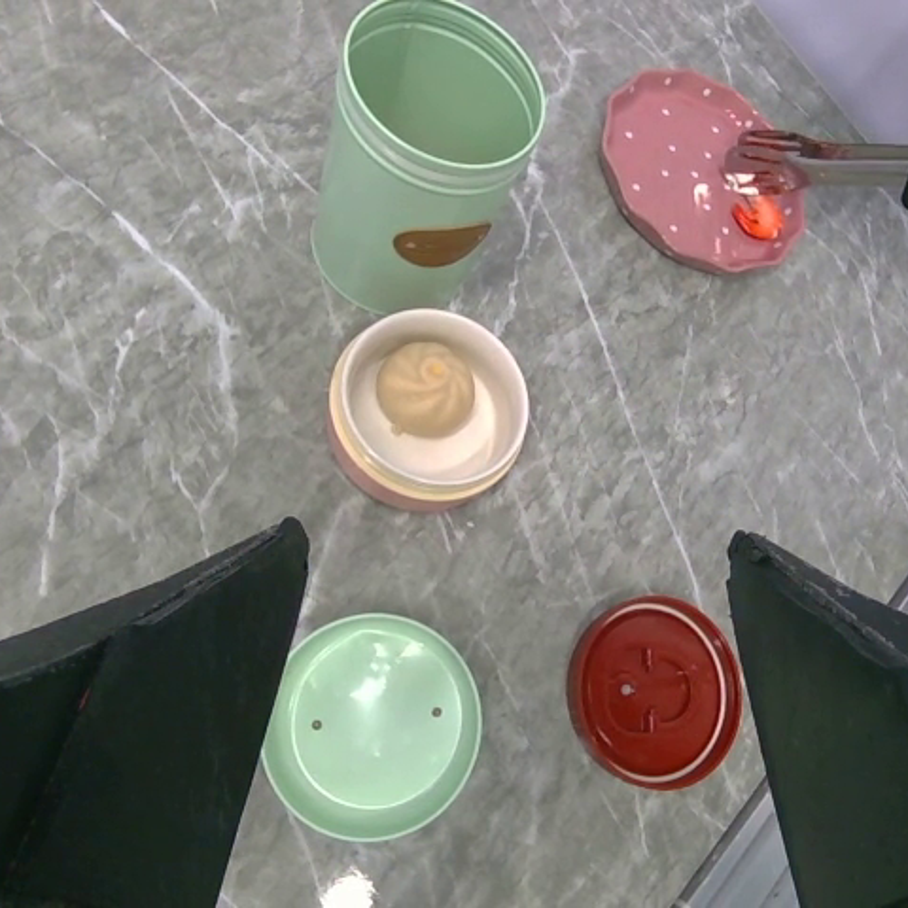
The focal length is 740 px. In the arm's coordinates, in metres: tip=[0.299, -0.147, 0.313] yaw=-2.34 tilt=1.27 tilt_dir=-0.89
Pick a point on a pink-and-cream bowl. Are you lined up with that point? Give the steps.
Pink-and-cream bowl: at (405, 471)
Spot straight below the gripper: (346, 668)
Offset right in the image ≈ 0.017 m
Offset up in the image ≈ 0.103 m
Image right, in the arm's axes = (cos(yaw), sin(yaw)) = (cos(-2.34), sin(-2.34)) = (-0.696, -0.718)
Image up, in the arm's axes = (-sin(yaw), cos(yaw)) = (0.718, -0.696)
Move = offset right · image right + offset up · image up = 0.017 · (-0.696, -0.718) + 0.103 · (0.718, -0.696) = (0.062, -0.084) m
Target = tip + move = (0.299, -0.147) + (0.062, -0.084) = (0.361, -0.231) m
Distance to move = √(0.062² + (-0.084)²) = 0.104 m
Lined up (within 0.02 m)? 0.104 ≥ 0.02, so no
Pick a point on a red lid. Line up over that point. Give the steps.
Red lid: at (653, 676)
Spot straight below the gripper: (346, 668)
Offset right in the image ≈ 0.193 m
Offset up in the image ≈ 0.005 m
Image right, in the arm's axes = (cos(yaw), sin(yaw)) = (cos(-2.34), sin(-2.34)) = (-0.696, -0.718)
Image up, in the arm's axes = (-sin(yaw), cos(yaw)) = (0.718, -0.696)
Move = offset right · image right + offset up · image up = 0.193 · (-0.696, -0.718) + 0.005 · (0.718, -0.696) = (-0.131, -0.142) m
Target = tip + move = (0.299, -0.147) + (-0.131, -0.142) = (0.168, -0.289) m
Distance to move = √((-0.131)² + (-0.142)²) = 0.193 m
Lined up before the move (within 0.02 m)? 0.193 ≥ 0.02, so no
